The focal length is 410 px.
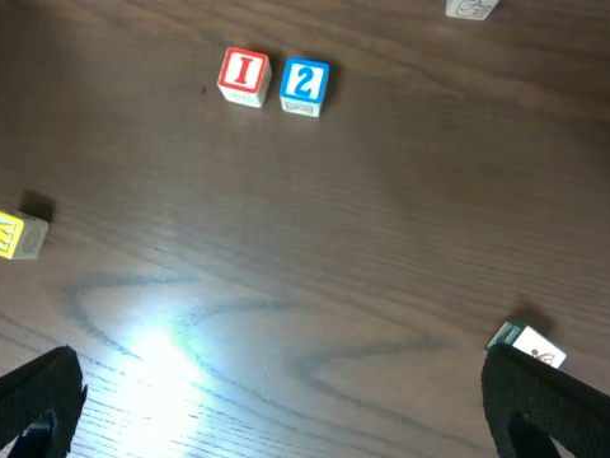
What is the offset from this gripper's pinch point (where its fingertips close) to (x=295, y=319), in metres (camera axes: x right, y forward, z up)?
(-0.001, 0.214, -0.033)

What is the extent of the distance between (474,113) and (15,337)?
0.395m

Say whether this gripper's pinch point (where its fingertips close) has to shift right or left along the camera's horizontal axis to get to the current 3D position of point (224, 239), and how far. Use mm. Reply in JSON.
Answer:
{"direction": "left", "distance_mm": 55}

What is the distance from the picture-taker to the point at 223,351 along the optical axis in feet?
1.013

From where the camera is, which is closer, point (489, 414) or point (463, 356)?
point (489, 414)

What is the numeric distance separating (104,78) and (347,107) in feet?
0.641

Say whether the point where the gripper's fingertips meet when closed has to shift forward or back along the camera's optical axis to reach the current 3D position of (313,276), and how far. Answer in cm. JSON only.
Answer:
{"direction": "forward", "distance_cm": 21.6}

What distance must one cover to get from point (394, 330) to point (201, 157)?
0.641 ft

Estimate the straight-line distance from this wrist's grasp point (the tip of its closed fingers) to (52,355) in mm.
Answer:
48

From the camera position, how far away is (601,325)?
30.5cm

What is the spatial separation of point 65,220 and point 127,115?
0.321 ft

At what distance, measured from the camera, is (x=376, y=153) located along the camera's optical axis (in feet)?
1.029

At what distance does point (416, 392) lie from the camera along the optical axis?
0.305m

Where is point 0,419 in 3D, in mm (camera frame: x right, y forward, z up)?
(-51, 65, -32)

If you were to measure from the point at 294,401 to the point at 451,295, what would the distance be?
0.458 feet

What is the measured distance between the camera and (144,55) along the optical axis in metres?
0.320

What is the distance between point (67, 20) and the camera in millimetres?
322

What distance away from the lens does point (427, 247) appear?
1.017 feet

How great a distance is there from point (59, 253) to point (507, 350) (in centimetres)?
32.7

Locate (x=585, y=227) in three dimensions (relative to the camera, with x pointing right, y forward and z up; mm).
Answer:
(201, 309, 1)

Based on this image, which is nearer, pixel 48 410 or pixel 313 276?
pixel 48 410

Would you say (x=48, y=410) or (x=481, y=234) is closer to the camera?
(x=48, y=410)

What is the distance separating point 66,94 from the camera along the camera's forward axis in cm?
31.9

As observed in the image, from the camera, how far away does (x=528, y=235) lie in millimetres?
309

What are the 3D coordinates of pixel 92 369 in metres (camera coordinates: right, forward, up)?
(-0.166, 0.309, -0.110)
